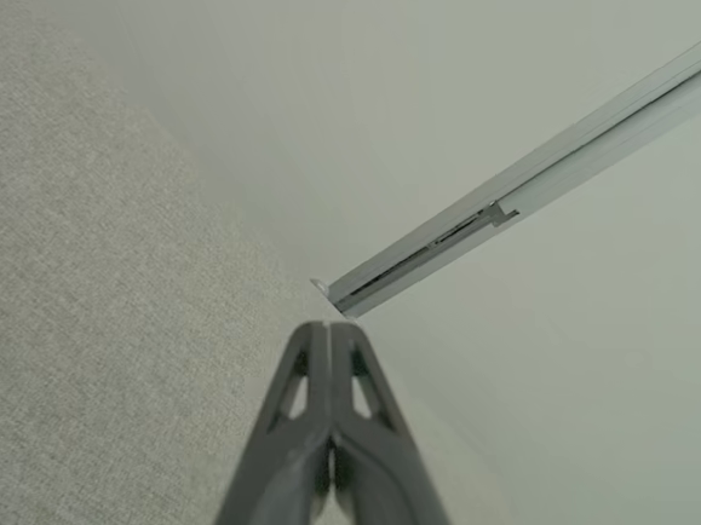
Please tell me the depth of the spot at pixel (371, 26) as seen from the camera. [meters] Depth: 0.663 meters.
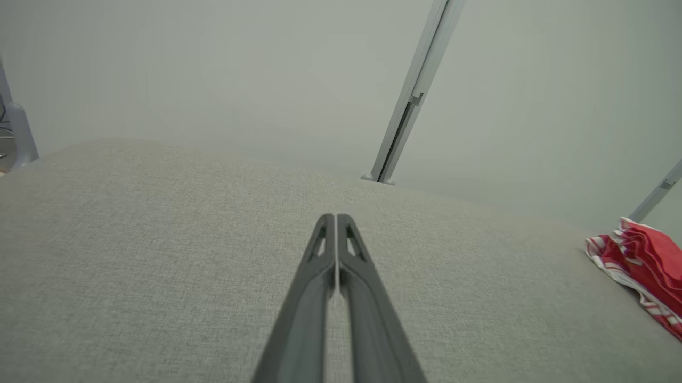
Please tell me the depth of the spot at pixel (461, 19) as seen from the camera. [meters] Depth: 0.604 meters.
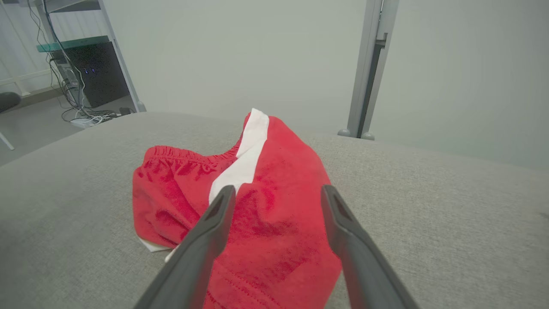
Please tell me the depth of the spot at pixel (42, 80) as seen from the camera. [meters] Depth: 2.011 meters.
